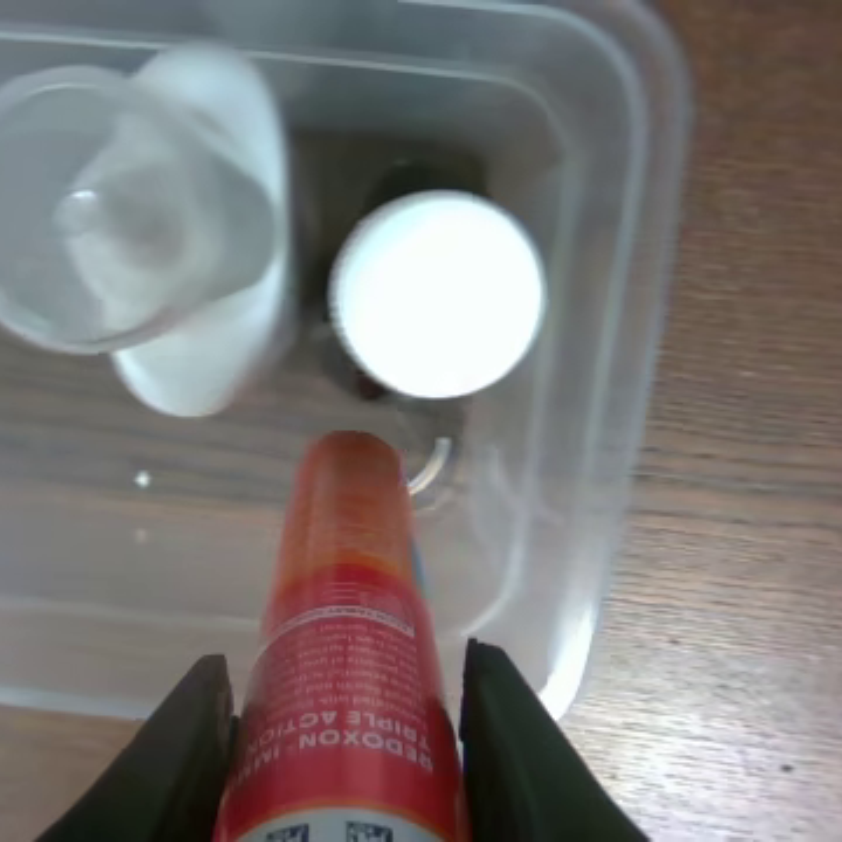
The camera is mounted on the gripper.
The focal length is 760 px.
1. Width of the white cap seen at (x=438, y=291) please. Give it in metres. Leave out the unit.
0.031
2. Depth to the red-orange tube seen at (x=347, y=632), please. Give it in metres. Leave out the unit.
0.095
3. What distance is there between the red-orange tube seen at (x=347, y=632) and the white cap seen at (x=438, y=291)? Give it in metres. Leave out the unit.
0.049
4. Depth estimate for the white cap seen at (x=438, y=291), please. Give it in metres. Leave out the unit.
0.108
